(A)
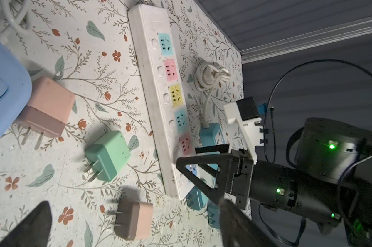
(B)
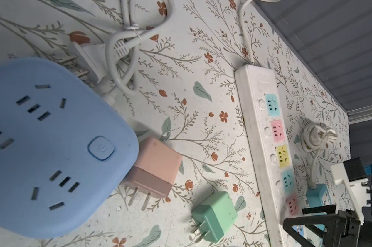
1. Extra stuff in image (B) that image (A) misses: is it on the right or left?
Left
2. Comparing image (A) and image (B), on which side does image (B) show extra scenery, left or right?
Left
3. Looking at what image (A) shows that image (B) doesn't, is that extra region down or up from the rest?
Down
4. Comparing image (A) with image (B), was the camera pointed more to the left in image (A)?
No
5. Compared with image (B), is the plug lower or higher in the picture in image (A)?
Higher
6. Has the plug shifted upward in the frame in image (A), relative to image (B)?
Yes
